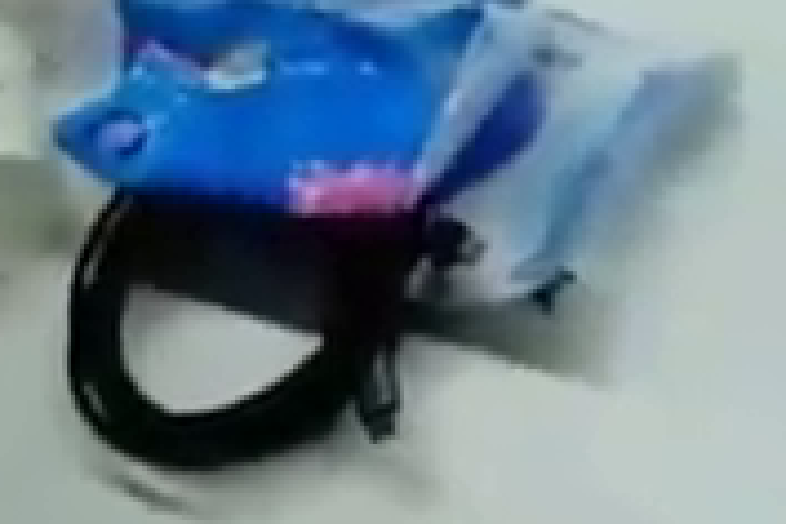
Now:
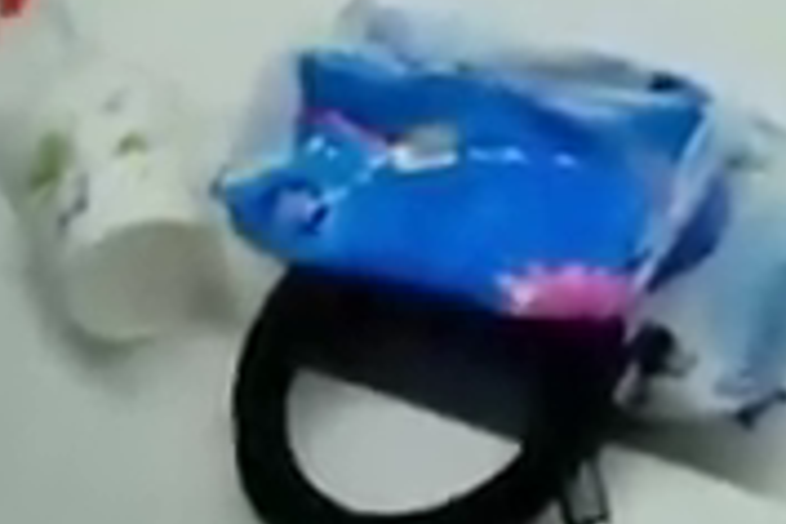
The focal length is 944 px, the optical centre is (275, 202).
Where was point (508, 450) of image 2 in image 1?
[310, 345]
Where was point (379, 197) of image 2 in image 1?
[194, 118]
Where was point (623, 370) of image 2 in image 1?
[416, 262]
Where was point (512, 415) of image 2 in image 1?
[314, 311]
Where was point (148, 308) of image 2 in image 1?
out of view
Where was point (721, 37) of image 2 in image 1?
out of view
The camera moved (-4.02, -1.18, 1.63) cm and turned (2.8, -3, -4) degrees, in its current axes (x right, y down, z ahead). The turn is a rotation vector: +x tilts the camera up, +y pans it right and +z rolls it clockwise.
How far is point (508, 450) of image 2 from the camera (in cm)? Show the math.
Same point in image 1: (310, 345)
Lens distortion: too large to triangulate
Depth by eye: about 24.8 cm
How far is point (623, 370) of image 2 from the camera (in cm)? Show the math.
Same point in image 1: (416, 262)
Lens distortion: too large to triangulate
Depth by eye: about 22.3 cm
